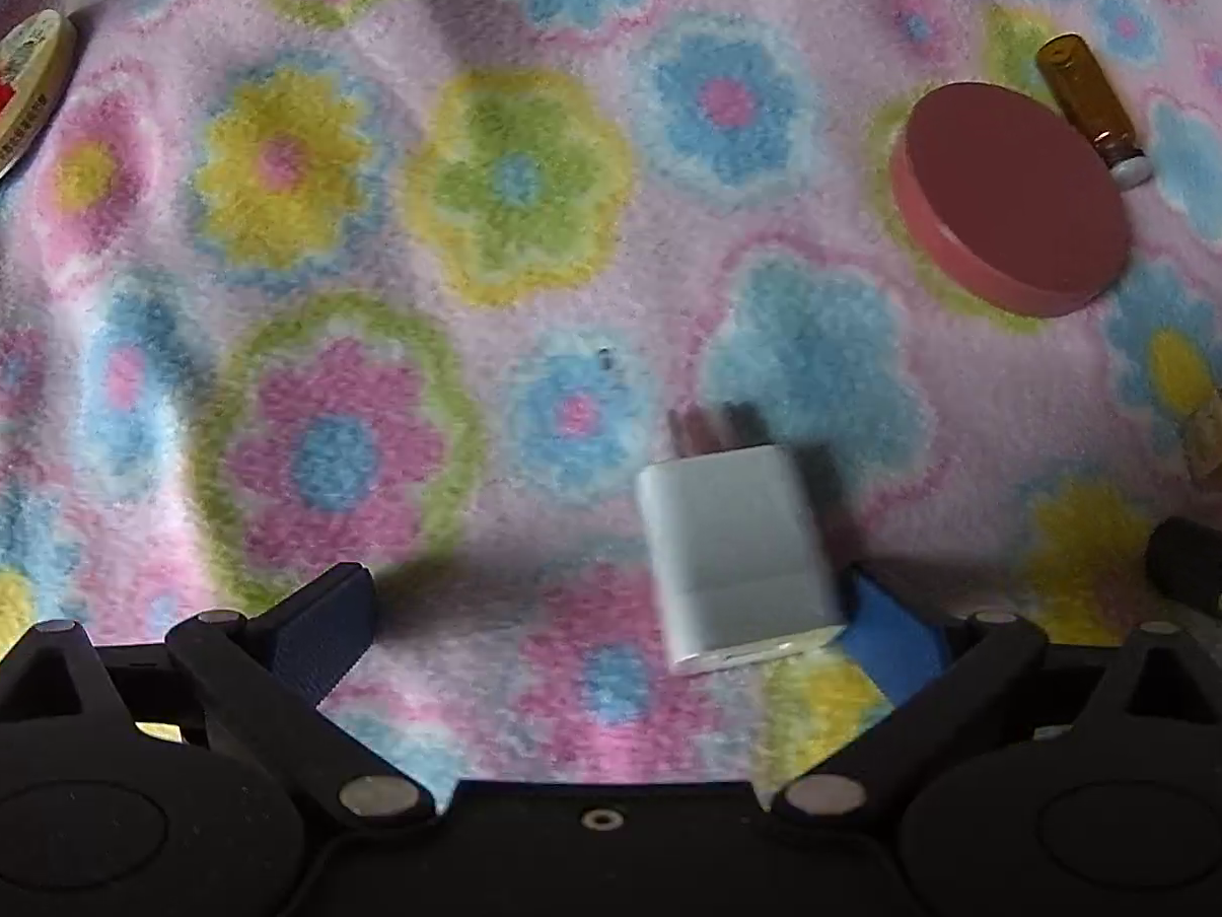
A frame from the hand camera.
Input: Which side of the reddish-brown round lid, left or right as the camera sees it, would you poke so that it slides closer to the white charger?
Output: right
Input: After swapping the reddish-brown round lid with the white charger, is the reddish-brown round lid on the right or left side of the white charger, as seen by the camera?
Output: left
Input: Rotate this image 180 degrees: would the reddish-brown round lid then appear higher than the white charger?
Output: no
